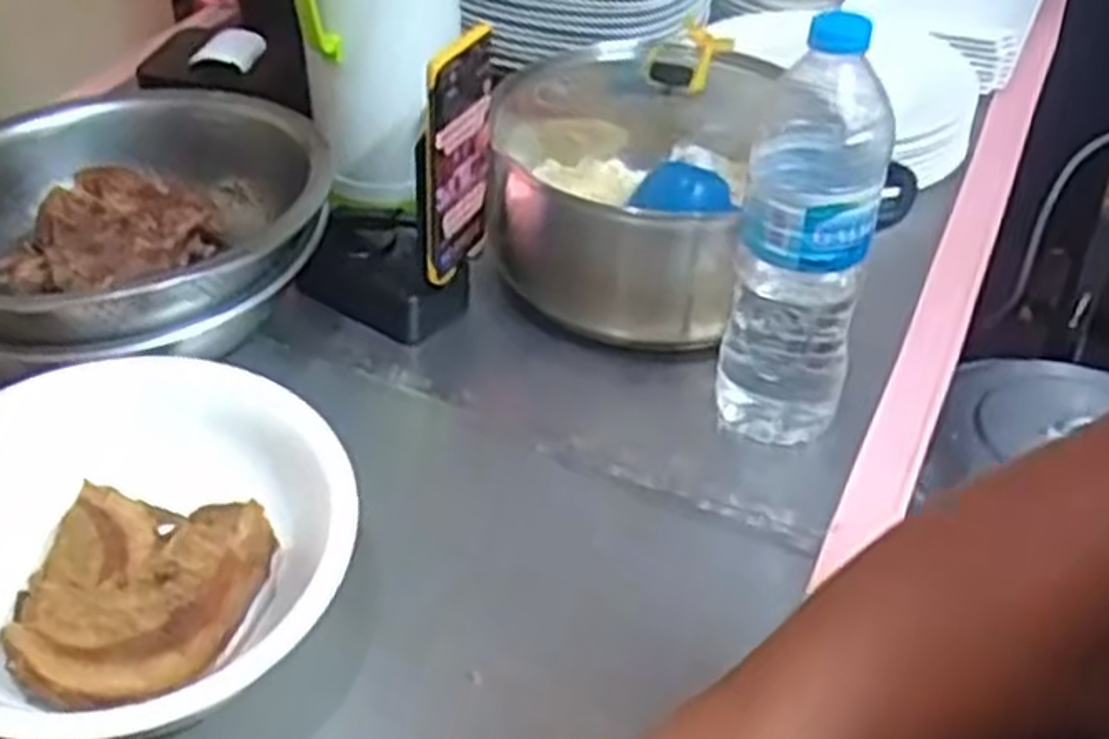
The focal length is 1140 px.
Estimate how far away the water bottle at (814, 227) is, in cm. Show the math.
Edges: (855, 12), (764, 444)
Physical size ≈ 26.5 cm
Size in the image = √((855 − 764)² + (444 − 12)²) = 441 px
Distance from the camera = focal length × physical size / size in the image = 1140 × 26.5 / 441 = 68.5 cm
